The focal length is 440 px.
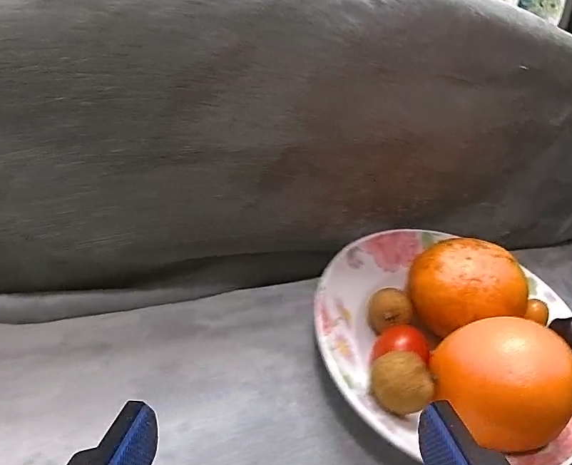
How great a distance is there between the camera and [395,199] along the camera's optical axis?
262 millimetres

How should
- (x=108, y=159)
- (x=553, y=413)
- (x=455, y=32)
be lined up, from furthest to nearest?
(x=455, y=32) → (x=108, y=159) → (x=553, y=413)

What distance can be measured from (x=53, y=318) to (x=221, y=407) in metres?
0.112

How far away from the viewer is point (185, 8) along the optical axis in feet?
0.515

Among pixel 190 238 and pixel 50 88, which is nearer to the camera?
pixel 50 88

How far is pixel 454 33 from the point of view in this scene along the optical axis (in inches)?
8.17

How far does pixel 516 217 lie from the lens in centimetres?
32.0

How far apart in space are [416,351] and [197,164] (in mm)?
137

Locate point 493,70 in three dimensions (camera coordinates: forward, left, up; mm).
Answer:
(229, -122, 100)

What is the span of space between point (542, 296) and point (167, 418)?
24.5 cm

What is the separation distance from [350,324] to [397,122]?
0.110 metres

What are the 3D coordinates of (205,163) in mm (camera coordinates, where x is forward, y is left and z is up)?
(198, 37, 32)

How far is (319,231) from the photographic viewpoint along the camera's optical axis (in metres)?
0.251

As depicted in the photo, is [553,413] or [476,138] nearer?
[553,413]

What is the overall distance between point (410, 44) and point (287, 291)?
157 millimetres

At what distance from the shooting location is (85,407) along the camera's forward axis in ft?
0.587

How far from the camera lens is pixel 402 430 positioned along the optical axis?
168mm

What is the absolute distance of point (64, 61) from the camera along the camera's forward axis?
150mm

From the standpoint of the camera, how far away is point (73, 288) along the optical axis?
0.761 feet

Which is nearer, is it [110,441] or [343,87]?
[110,441]

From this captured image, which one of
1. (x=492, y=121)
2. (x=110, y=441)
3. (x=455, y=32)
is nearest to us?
(x=110, y=441)

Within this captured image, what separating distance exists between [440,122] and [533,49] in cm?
8.9

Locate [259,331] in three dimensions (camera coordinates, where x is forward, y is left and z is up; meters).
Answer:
(0.234, 0.014, -0.054)
